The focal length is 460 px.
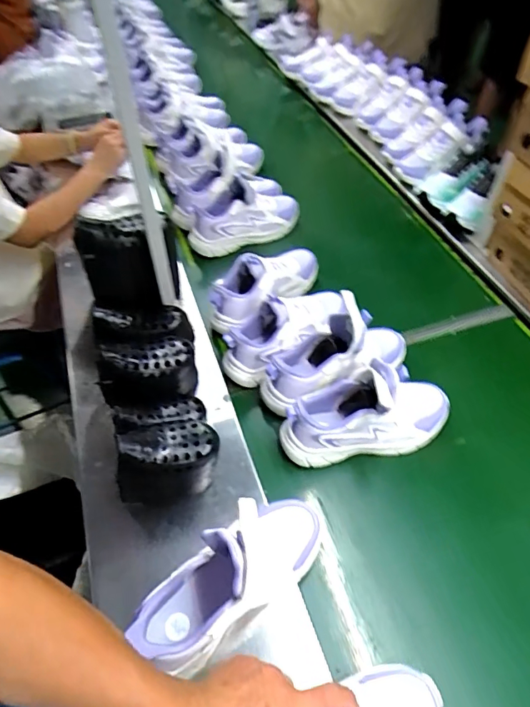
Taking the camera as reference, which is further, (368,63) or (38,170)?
(38,170)

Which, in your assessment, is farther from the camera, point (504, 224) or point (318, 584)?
point (504, 224)

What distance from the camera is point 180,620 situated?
515 millimetres

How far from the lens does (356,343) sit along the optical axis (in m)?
0.687

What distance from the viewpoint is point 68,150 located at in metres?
1.144

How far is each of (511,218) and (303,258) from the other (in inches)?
14.79

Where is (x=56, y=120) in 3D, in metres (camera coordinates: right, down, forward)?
(-0.614, -0.688, 1.366)

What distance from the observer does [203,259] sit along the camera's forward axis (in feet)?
3.308

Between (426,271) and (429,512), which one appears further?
(426,271)

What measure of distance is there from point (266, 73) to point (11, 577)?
175.3cm

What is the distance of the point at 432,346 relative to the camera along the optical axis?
0.817 m

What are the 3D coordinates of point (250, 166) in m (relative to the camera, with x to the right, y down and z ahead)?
(-0.039, -0.491, 1.218)

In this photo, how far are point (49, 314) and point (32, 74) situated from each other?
3.117ft

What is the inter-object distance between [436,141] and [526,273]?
447 mm

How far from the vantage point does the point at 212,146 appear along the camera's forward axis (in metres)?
1.082

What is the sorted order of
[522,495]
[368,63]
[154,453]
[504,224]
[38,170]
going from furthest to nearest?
[38,170], [368,63], [504,224], [522,495], [154,453]

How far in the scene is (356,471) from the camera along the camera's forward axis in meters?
0.686

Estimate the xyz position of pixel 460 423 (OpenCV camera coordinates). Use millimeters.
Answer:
(305, 110, 723)

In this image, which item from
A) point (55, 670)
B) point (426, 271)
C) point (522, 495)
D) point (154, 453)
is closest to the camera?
point (55, 670)

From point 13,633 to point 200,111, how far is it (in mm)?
1373

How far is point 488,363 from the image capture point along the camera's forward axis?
2.539 ft

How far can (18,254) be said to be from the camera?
1.027 m

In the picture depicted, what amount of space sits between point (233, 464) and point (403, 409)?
0.843 feet
